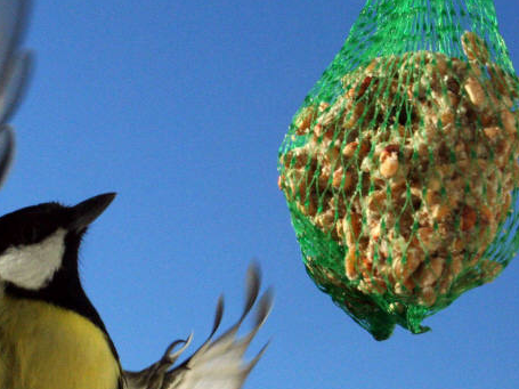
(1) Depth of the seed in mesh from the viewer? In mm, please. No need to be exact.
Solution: ~333 mm
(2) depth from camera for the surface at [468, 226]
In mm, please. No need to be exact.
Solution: ~334 mm
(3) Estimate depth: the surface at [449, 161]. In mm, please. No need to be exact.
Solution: ~333 mm
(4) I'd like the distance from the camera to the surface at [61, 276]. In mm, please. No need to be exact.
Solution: ~332 mm
